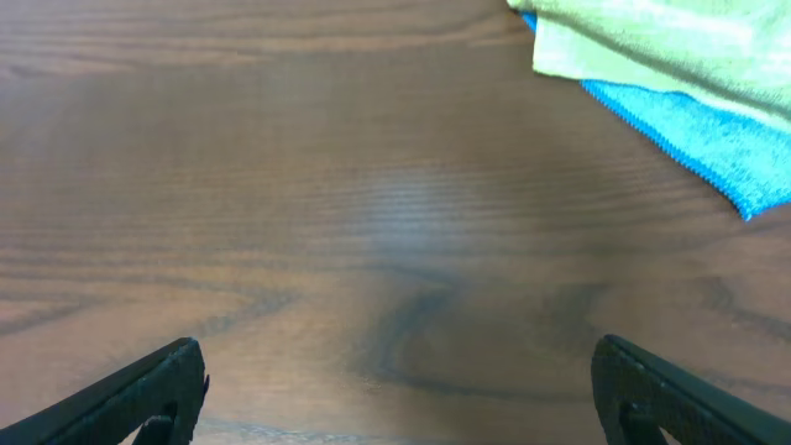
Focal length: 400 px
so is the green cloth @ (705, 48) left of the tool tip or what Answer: nope
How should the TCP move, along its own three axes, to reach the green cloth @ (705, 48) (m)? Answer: right by 0.169 meters; up by 0.067 meters; forward by 0.165 meters
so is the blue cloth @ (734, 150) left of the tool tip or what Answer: nope
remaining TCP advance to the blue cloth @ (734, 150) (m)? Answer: approximately 0.150 meters
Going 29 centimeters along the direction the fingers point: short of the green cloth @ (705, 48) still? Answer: nope
